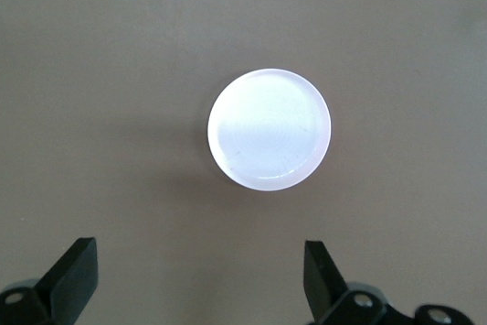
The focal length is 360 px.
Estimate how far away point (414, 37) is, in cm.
53.6
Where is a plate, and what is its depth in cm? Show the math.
Pixel: (268, 132)
Edges: (207, 130), (330, 130)
Apparent size = 330 − 207 = 123 px
True size ≈ 18.5 cm
Distance = focal length × true size / apparent size = 360 × 18.5 / 123 = 54.1 cm
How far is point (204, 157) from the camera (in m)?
0.55
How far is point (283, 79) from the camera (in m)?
0.54
